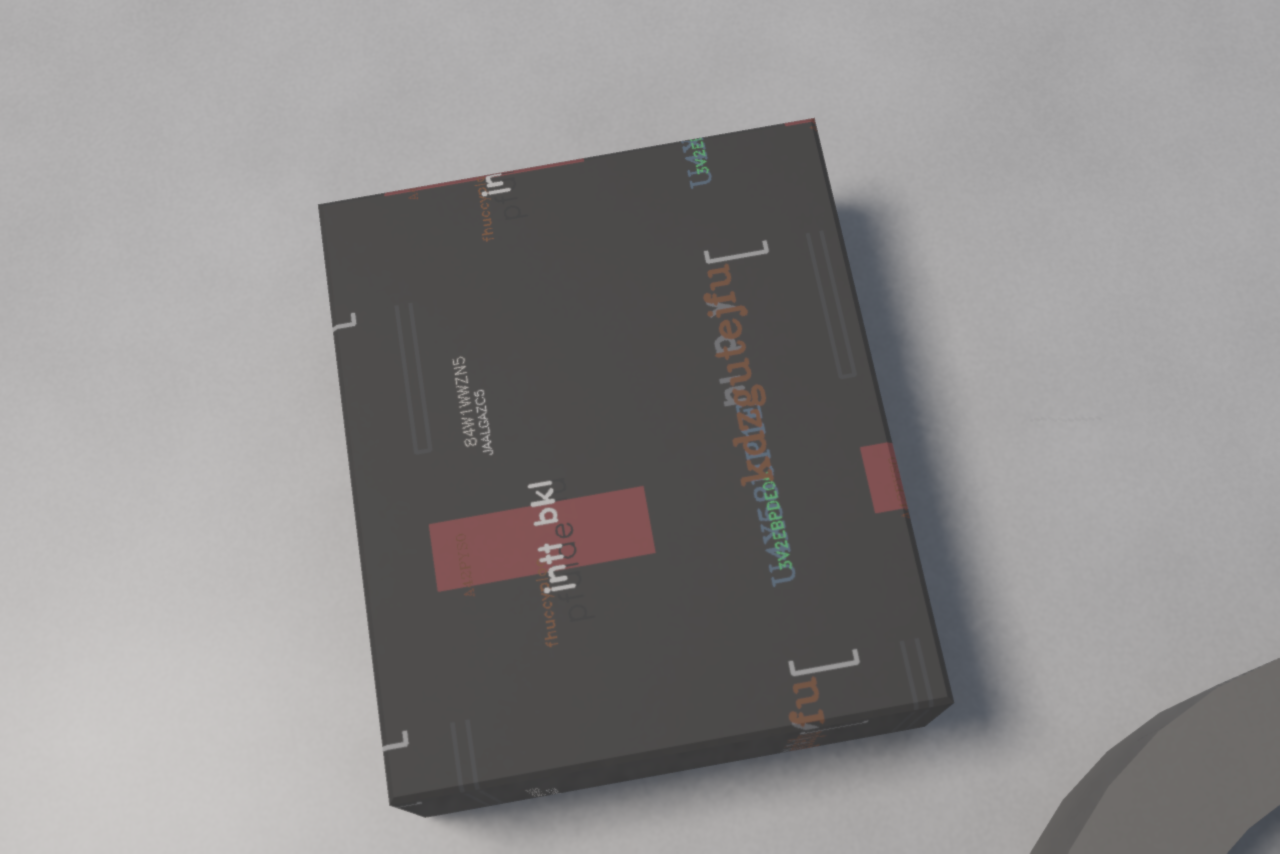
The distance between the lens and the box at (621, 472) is 19.1 cm.
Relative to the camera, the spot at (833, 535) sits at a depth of 18.8 cm.
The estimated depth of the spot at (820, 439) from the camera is 19.2 cm.
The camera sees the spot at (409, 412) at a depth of 19.5 cm.
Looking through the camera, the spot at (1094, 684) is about 20.7 cm away.
